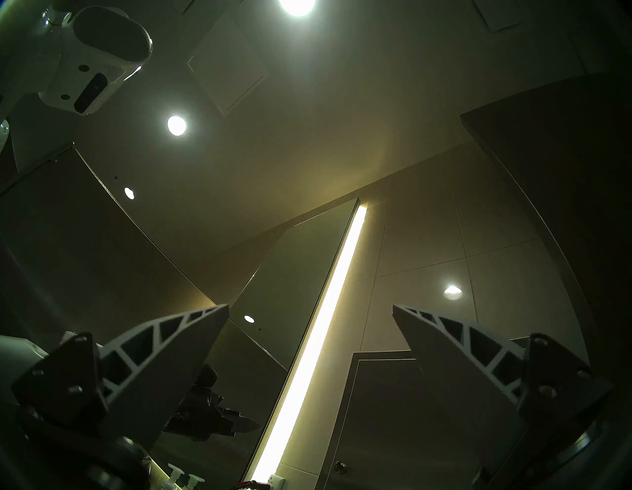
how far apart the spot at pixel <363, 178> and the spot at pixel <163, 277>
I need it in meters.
1.358

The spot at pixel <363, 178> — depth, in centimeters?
162.9

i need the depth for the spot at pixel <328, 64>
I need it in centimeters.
126.3

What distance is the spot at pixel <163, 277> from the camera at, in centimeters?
117.1

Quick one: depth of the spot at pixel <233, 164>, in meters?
1.919

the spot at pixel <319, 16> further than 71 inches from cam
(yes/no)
no

